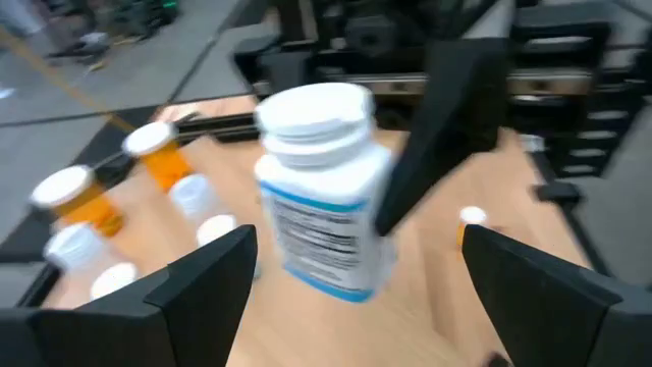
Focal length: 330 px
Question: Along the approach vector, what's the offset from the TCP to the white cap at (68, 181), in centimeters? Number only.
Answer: 18.3

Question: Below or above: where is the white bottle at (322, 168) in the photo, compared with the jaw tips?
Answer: above

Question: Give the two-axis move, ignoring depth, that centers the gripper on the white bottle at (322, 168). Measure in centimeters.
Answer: left by 1.2, then up by 2.3

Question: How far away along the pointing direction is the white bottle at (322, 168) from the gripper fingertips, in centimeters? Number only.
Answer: 1.2

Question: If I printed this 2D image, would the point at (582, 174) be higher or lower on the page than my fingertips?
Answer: higher

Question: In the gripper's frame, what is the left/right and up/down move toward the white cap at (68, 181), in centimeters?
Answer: left by 24.7, then down by 4.2

